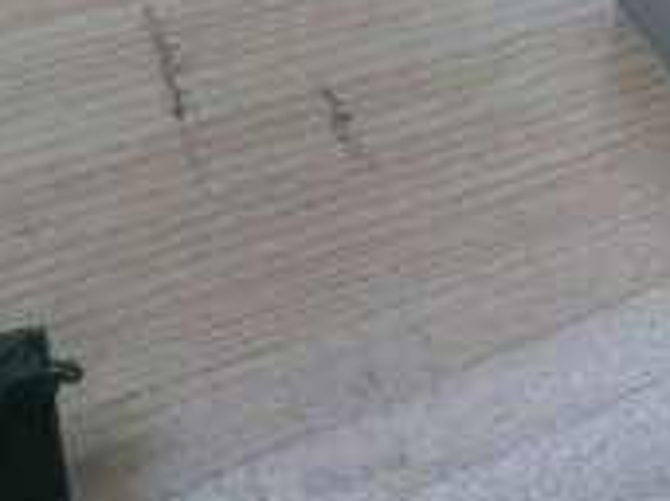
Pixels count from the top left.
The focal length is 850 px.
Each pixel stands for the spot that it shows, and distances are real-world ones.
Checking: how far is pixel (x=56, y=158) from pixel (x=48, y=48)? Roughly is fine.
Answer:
0.02m
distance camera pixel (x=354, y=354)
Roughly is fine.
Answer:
0.11m
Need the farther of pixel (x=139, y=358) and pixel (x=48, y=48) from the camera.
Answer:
pixel (x=48, y=48)
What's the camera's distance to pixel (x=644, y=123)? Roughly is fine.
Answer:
0.12m
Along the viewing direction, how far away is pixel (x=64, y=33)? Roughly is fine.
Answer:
0.14m
